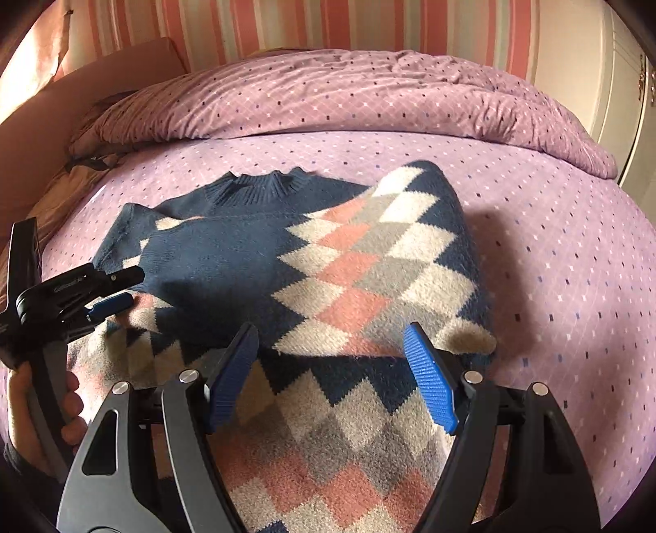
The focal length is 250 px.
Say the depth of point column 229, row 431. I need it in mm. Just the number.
147
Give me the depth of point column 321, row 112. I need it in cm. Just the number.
46.1
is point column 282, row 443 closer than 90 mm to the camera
nope
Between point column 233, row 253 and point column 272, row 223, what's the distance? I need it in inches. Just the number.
2.1
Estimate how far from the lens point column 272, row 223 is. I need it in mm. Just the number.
266
